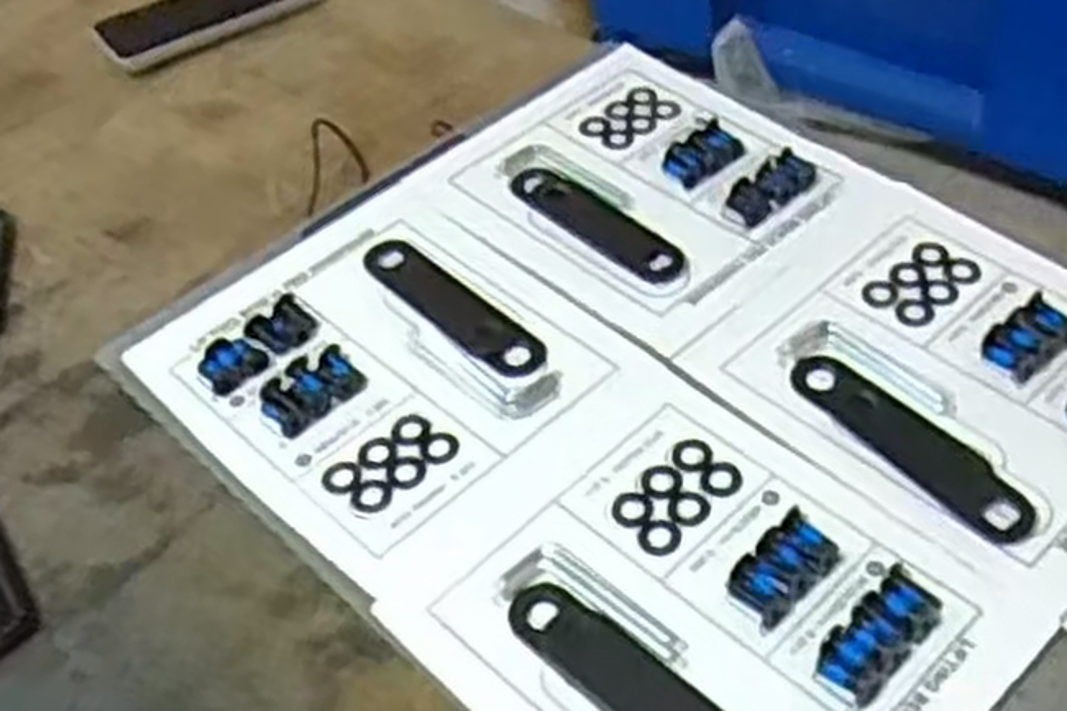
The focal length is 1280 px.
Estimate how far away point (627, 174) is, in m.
0.743
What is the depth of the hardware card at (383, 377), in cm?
65.6
